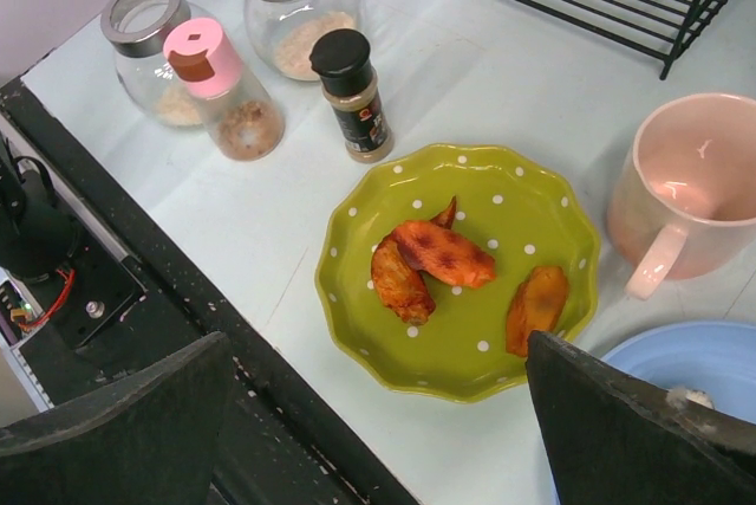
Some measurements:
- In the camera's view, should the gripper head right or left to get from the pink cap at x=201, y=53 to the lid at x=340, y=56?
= right
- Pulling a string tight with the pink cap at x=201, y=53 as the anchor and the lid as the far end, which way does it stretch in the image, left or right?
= right
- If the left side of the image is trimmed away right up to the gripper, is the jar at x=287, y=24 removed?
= yes
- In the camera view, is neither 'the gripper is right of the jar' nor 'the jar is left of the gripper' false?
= yes
